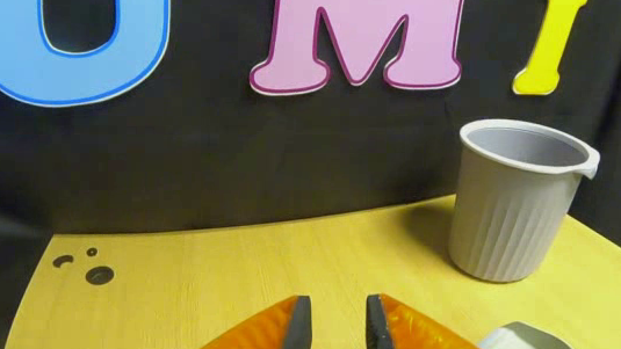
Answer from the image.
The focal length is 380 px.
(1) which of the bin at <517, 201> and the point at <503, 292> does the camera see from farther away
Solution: The point at <503, 292>.
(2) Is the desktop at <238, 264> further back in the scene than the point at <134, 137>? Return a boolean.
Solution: True
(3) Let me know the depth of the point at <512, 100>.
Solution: About 57.3cm.
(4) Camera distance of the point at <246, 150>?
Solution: About 49.6cm.
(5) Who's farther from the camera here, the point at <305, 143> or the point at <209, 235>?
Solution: The point at <209, 235>.
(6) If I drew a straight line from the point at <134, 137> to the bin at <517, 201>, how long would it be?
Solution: About 50.5cm.
